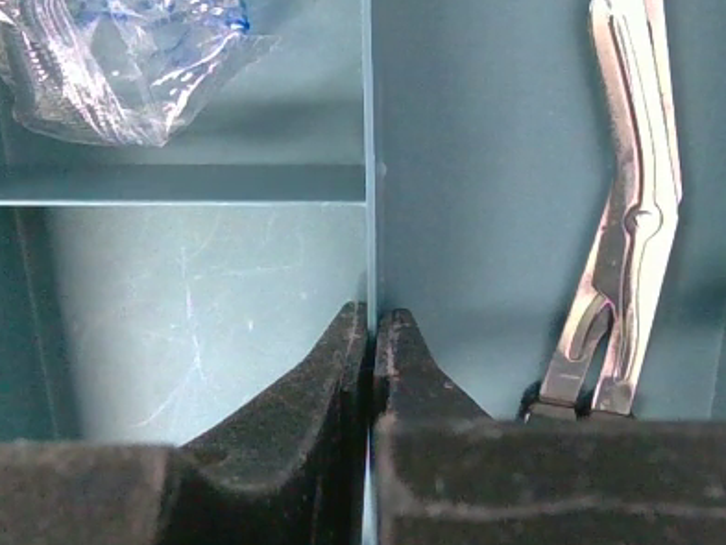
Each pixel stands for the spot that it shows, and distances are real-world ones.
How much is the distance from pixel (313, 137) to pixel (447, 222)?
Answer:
0.035 meters
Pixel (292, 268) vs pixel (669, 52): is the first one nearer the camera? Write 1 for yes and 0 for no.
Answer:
0
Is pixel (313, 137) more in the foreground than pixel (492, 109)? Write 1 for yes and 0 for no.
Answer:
0
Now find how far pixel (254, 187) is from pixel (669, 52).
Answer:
0.082 meters
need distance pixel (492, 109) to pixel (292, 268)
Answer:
0.059 meters
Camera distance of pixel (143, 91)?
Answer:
0.127 meters
